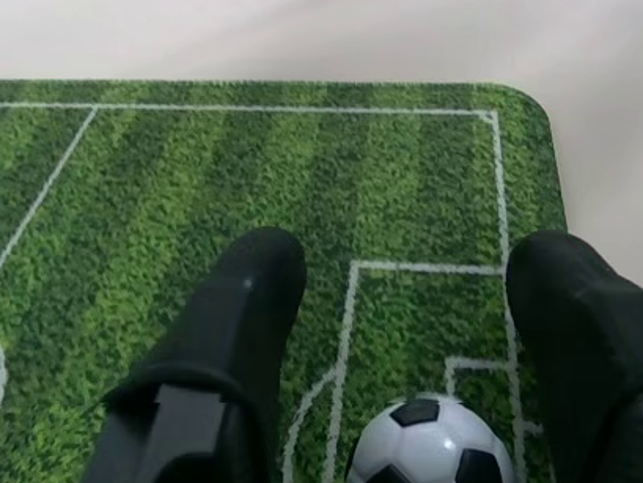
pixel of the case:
Not in view.
